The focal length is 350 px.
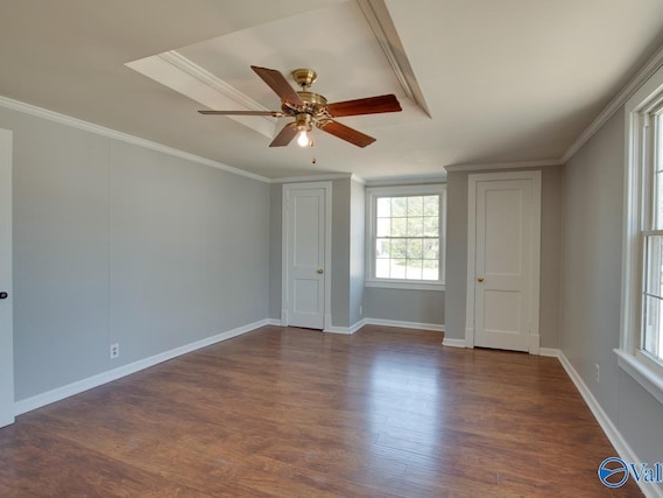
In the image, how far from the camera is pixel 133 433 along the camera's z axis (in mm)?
2456

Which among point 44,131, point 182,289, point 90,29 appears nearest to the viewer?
point 90,29

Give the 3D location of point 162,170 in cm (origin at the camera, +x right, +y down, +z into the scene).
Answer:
(-180, -83, 381)

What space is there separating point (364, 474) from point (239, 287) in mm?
3428

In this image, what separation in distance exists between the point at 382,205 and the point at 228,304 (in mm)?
2813

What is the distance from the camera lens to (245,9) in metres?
1.56

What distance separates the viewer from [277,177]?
5445 millimetres

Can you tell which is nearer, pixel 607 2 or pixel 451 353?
pixel 607 2

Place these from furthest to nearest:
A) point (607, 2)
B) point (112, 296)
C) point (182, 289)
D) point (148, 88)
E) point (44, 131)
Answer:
point (182, 289) > point (112, 296) > point (44, 131) > point (148, 88) > point (607, 2)

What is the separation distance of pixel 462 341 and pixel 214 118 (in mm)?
3808

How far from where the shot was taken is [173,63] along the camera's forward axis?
2281 millimetres

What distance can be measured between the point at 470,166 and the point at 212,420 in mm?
3882

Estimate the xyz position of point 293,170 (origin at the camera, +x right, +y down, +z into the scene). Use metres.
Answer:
(-0.53, -1.09, 4.93)

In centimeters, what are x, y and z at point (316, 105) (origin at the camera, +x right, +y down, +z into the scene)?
(-9, -88, 218)

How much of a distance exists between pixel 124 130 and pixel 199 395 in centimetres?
247

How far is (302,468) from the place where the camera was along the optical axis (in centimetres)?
207

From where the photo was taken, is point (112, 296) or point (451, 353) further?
point (451, 353)

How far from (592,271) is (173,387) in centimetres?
374

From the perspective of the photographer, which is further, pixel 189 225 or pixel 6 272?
pixel 189 225

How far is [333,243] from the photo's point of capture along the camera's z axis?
17.2 feet

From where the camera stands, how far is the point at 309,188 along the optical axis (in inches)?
211

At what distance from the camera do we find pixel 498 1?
1451 mm

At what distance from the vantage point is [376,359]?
3990mm
